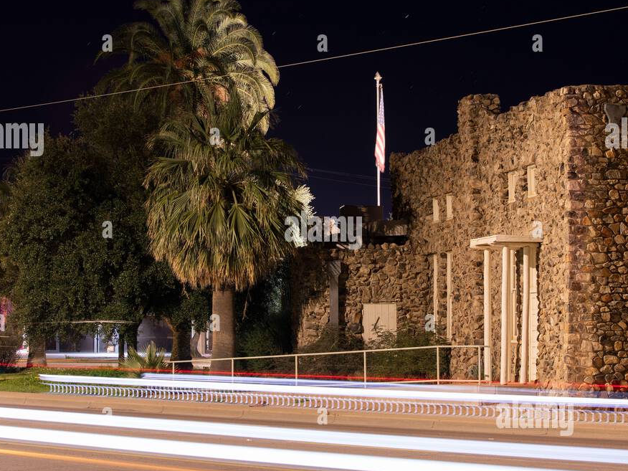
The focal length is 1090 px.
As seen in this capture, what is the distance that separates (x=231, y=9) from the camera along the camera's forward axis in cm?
4107

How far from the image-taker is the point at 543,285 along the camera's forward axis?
2757 cm

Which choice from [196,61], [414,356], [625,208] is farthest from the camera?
[196,61]

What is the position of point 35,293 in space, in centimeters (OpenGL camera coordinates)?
(-962, -201, -3773)

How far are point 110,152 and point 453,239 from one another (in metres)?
13.5

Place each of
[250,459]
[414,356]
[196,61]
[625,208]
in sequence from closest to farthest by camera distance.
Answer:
[250,459]
[625,208]
[414,356]
[196,61]

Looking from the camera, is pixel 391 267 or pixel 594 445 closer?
pixel 594 445

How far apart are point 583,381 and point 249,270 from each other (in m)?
10.9

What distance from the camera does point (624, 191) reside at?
85.7 feet

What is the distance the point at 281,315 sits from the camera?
40.4m

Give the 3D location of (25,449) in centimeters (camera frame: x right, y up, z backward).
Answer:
(-443, -329, -1669)

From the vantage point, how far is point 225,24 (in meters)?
40.7

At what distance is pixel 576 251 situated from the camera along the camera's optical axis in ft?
84.9

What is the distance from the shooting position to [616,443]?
18.0 meters

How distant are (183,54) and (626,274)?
2002 centimetres

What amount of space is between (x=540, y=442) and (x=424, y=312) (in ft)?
60.3

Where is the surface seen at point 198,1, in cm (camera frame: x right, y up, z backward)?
(-425, 860, -4031)

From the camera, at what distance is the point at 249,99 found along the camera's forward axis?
41828mm

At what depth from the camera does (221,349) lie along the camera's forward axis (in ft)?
113

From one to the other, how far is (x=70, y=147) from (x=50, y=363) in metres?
13.7

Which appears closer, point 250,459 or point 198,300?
point 250,459

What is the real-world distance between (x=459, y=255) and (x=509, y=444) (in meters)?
19.4

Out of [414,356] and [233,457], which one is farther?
[414,356]
